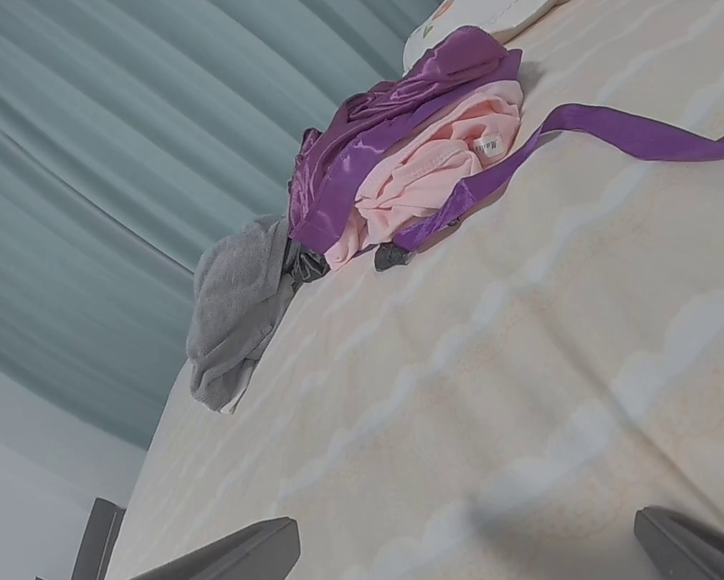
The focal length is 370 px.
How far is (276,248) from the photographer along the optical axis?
485mm

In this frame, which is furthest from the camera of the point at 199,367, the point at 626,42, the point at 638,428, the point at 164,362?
the point at 164,362

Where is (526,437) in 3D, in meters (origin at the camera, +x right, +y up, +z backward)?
(0.052, -0.048, -0.106)

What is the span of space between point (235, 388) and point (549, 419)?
1.353 ft

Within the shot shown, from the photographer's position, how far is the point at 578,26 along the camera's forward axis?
0.28 metres

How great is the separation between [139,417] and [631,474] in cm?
280.0

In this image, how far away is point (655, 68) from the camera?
15.3 centimetres

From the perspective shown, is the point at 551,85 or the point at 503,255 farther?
the point at 551,85

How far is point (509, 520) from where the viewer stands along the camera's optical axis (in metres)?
0.09

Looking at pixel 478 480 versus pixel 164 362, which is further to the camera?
pixel 164 362

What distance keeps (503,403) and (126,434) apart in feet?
9.73

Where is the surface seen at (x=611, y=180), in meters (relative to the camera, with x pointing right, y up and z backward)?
(0.107, 0.052, -0.139)

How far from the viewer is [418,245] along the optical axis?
254mm

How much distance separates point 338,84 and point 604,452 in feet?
5.04

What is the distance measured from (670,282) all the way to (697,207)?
34 mm

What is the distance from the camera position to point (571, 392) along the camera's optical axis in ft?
0.33

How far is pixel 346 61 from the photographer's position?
4.351ft

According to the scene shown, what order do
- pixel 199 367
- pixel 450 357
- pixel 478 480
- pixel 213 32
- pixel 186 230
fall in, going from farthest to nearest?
pixel 186 230 → pixel 213 32 → pixel 199 367 → pixel 450 357 → pixel 478 480

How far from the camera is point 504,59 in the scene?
0.27 m

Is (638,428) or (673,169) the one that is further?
(673,169)

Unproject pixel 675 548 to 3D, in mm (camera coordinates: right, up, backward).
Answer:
(62, -53, -46)

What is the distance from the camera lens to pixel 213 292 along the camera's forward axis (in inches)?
18.93

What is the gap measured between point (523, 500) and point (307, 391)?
0.20 m
